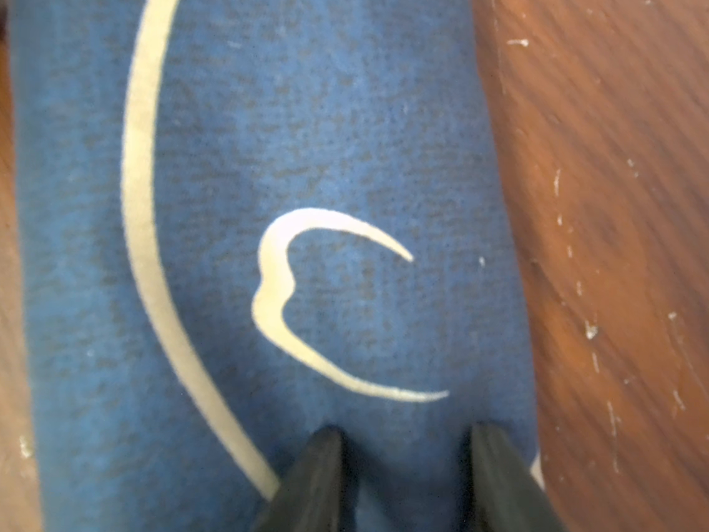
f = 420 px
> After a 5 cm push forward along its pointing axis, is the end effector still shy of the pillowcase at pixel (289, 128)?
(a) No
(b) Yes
a
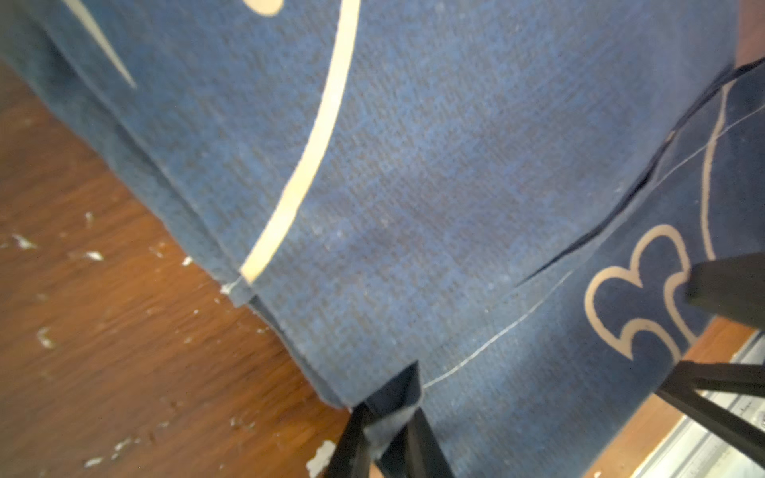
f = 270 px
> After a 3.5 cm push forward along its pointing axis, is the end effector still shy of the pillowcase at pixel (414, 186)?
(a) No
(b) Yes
a
